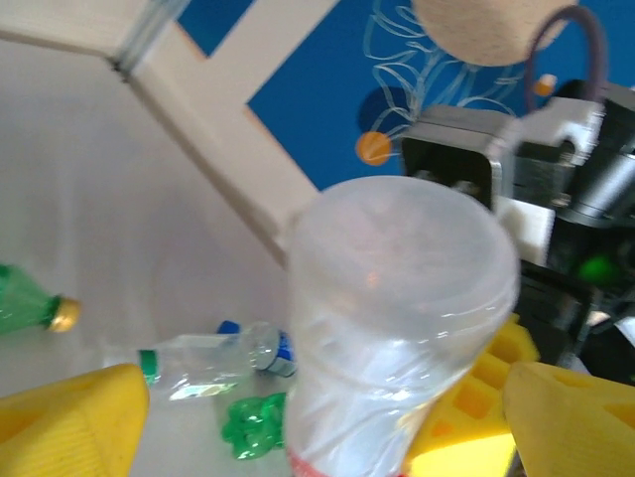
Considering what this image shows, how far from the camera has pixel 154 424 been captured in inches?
14.85

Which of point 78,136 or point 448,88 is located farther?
point 448,88

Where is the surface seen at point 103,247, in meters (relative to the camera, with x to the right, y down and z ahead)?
(-0.257, 0.012, 0.464)

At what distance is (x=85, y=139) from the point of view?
0.554 m

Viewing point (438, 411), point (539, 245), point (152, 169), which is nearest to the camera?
point (438, 411)

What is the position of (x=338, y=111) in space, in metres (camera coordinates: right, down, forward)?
(0.037, -0.227, 0.702)

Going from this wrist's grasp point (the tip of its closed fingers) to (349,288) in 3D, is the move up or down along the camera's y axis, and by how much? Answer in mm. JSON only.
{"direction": "up", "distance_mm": 24}

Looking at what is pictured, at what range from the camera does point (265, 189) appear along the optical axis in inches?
30.84

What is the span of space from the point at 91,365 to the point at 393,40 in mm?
630

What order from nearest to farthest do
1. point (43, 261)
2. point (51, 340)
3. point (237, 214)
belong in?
point (51, 340) < point (43, 261) < point (237, 214)

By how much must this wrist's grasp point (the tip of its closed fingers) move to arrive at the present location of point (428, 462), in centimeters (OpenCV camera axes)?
(3.4, 3.7, 3.0)

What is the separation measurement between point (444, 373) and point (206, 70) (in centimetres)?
78.9

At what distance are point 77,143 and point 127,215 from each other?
0.416ft

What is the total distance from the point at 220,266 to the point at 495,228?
1.777ft

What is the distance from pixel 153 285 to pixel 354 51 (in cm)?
50.0

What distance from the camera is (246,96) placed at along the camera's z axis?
0.743 m

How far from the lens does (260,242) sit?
2.392 feet

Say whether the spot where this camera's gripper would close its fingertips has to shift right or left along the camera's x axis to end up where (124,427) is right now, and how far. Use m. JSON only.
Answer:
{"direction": "left", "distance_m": 0.044}

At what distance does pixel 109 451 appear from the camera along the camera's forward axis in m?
0.079

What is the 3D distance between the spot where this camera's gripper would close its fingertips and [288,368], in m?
0.445

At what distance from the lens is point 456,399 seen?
130mm

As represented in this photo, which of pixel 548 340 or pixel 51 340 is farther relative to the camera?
pixel 51 340

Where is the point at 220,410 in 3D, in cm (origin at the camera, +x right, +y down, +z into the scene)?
(-11.1, 19.8, 44.4)

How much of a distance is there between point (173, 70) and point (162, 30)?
7.3cm

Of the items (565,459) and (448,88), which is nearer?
(565,459)

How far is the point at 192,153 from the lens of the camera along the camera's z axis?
788 millimetres

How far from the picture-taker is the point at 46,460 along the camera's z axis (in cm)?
6.2
